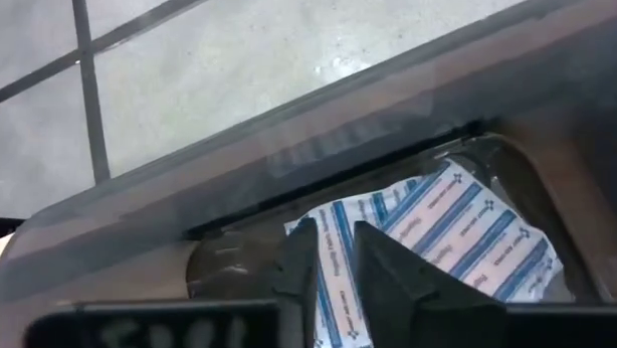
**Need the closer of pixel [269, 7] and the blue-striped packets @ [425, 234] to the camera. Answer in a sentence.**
Comparing pixel [269, 7] with the blue-striped packets @ [425, 234], the nearer to the camera is the blue-striped packets @ [425, 234].

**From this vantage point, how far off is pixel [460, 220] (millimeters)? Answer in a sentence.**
The depth of pixel [460, 220] is 141 mm.

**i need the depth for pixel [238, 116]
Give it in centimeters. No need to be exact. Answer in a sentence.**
From where the picture was taken, pixel [238, 116] is about 111 cm away.

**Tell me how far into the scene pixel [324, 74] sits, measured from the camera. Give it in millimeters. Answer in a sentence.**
Measured from the camera, pixel [324, 74] is 1065 mm away.

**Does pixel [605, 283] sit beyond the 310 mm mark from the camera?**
no

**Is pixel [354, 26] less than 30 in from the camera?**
no

